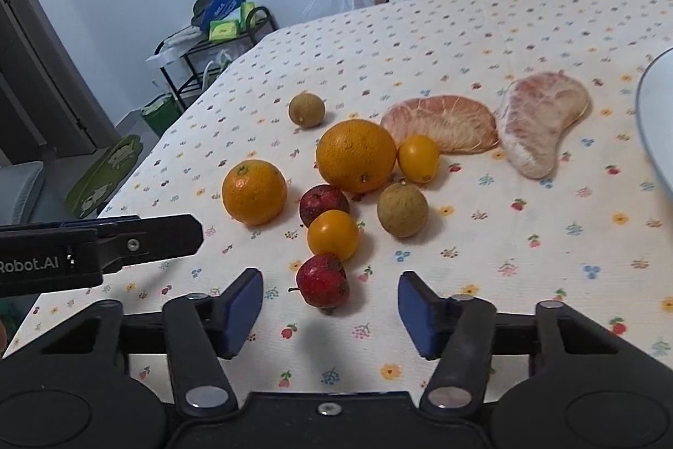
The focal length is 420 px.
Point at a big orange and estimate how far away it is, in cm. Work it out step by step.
Location: (355, 154)
Endpoints: (320, 138), (390, 172)
Apparent span = √((390 - 320)² + (172 - 138)²) = 78 px
Real span ≈ 4.2 cm
Depth = focal length · real span / apparent span = 420 · 4.2 / 78 = 22.6 cm
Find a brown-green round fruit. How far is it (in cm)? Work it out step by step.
Location: (401, 207)
Endpoints: (390, 185), (414, 234)
Apparent span = √((414 - 390)² + (234 - 185)²) = 55 px
Real span ≈ 2.6 cm
Depth = focal length · real span / apparent span = 420 · 2.6 / 55 = 19.9 cm
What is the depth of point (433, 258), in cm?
18.5
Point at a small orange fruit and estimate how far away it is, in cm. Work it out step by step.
Location: (334, 232)
Endpoints: (308, 228), (358, 239)
Apparent span = √((358 - 308)² + (239 - 228)²) = 51 px
Real span ≈ 2.4 cm
Depth = focal length · real span / apparent span = 420 · 2.4 / 51 = 19.8 cm
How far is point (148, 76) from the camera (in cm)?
235.7
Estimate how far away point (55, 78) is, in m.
2.267
